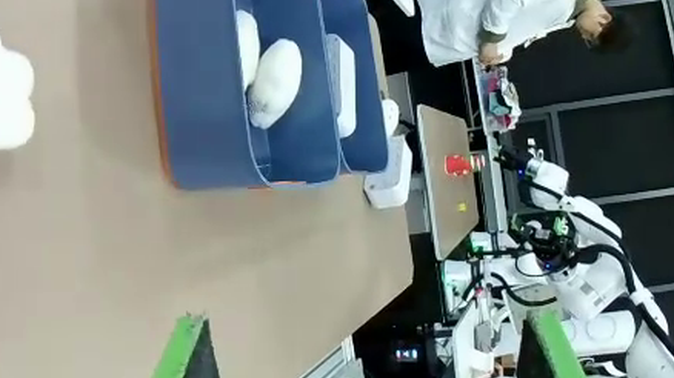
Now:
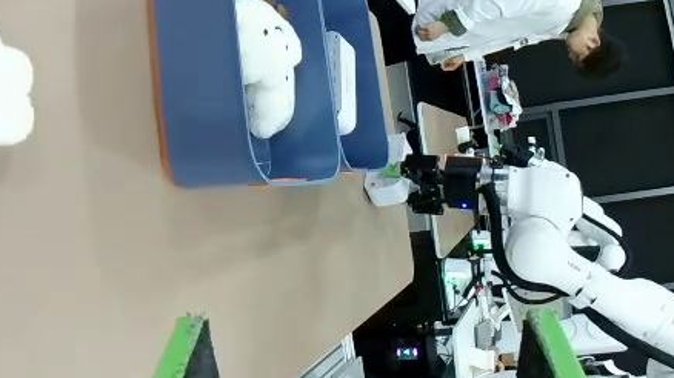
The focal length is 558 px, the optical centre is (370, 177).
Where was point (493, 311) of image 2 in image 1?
[492, 312]
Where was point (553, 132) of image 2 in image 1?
[552, 134]
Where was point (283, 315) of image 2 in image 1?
[284, 318]
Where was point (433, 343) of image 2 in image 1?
[432, 345]
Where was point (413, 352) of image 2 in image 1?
[412, 354]
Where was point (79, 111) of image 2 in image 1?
[79, 114]
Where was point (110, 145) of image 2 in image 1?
[110, 148]
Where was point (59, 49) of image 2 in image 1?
[59, 53]
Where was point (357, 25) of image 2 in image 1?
[357, 28]
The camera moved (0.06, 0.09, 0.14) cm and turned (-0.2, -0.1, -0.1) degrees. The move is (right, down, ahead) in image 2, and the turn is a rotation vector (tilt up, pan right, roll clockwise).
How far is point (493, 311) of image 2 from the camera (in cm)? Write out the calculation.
Match in image 1: (492, 312)
Lens distortion: small
With the camera's turn undone = (492, 312) rotated by (0.2, 0.1, 0.1) degrees = (493, 310)
Disparity in y = 310 - 311 = -1 px, too small to triangulate
Depth ≈ 264.8 cm
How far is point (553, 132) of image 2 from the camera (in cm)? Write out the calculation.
Match in image 1: (552, 134)
Lens distortion: too large to triangulate
Depth ≈ 457.5 cm
